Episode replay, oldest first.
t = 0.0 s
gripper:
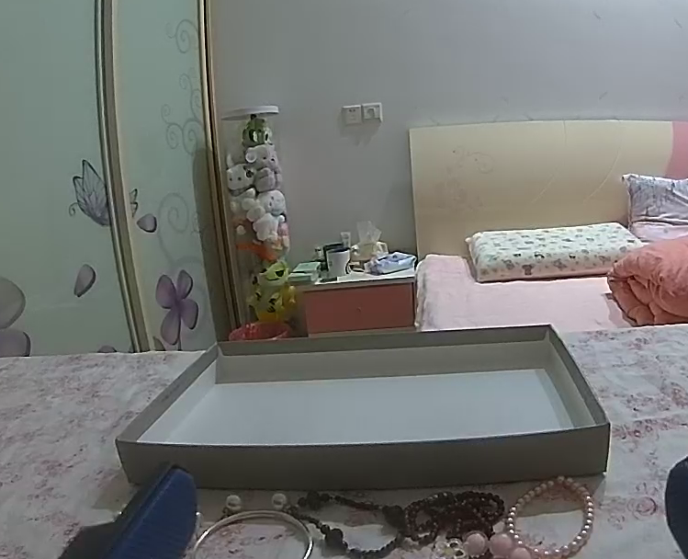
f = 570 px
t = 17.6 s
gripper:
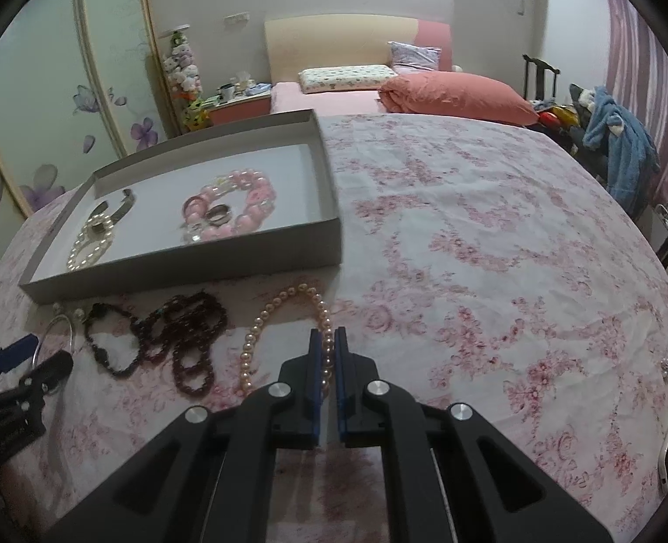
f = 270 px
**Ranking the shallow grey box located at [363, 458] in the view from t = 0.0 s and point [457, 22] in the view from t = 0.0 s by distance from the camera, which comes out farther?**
point [457, 22] in the view from t = 0.0 s

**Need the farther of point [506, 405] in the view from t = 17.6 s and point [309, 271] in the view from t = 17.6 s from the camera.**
point [309, 271] in the view from t = 17.6 s

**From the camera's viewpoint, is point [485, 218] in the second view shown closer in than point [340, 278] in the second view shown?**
no

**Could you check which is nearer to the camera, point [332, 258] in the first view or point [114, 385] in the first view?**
point [114, 385] in the first view

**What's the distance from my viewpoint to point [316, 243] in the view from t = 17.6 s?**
0.14 m

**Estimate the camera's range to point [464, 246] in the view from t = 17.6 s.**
0.17 m

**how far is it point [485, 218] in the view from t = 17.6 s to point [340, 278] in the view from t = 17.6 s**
0.13 m

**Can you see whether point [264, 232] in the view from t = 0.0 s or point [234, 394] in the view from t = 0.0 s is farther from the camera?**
point [264, 232] in the view from t = 0.0 s

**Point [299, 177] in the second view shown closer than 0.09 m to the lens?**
no

